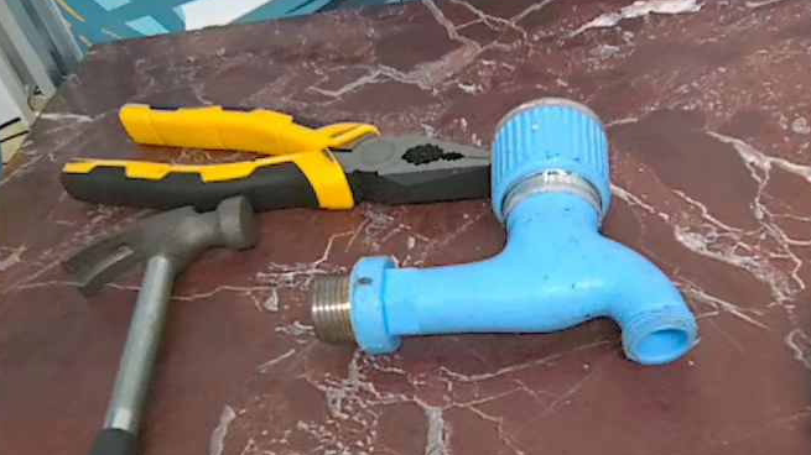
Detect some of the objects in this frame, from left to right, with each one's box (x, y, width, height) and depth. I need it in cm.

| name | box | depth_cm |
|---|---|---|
| yellow black pliers | [63, 105, 427, 106] | 29.7 |
| blue plastic faucet | [311, 99, 387, 266] | 23.4 |

